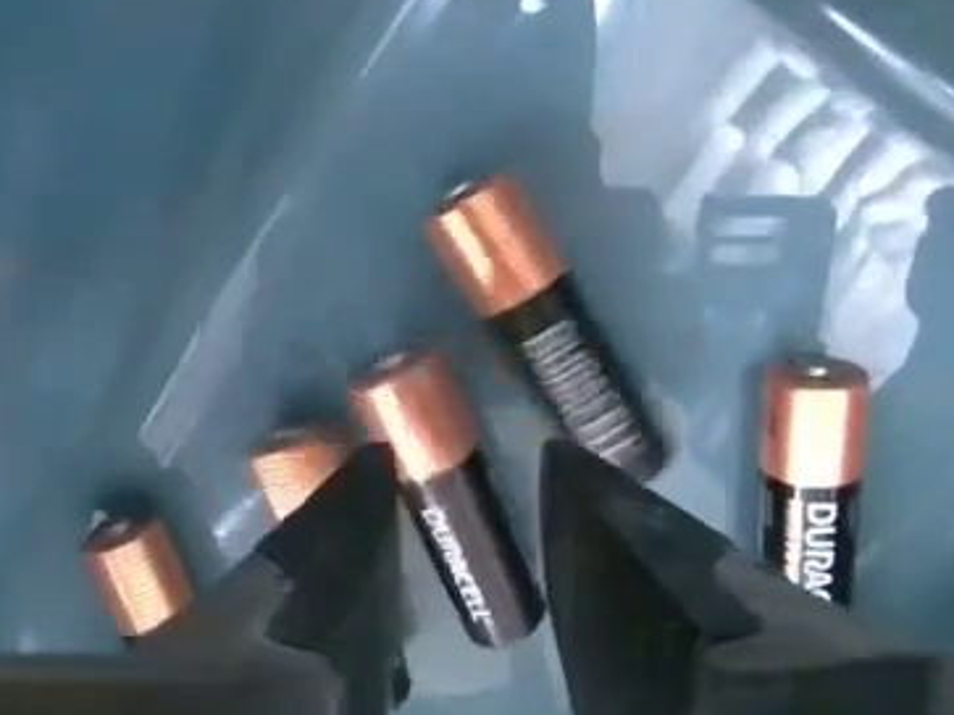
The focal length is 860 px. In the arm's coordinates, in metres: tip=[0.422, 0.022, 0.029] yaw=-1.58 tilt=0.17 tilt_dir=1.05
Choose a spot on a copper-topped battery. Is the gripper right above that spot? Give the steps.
Copper-topped battery: pixel (440, 516)
Where the gripper would land: (467, 445)
Error right in the picture ~ -0.003 m
Error up in the picture ~ -0.010 m
Picture right, in the arm's axes = (cos(yaw), sin(yaw)) = (cos(-1.58), sin(-1.58)) = (-0.009, -1.000)
Picture up, in the arm's axes = (-sin(yaw), cos(yaw)) = (1.000, -0.009)
Move = error right * picture right + error up * picture up = -0.003 * (-0.009, -1.000) + (-0.010) * (1.000, -0.009) = (-0.010, 0.003) m
Goal = tip + move = (0.422, 0.022) + (-0.010, 0.003) = (0.412, 0.025) m
Length of the move = sqrt((-0.010)**2 + 0.003**2) = 0.010 m
Lined up (within 0.02 m)? 0.010 < 0.02, so yes
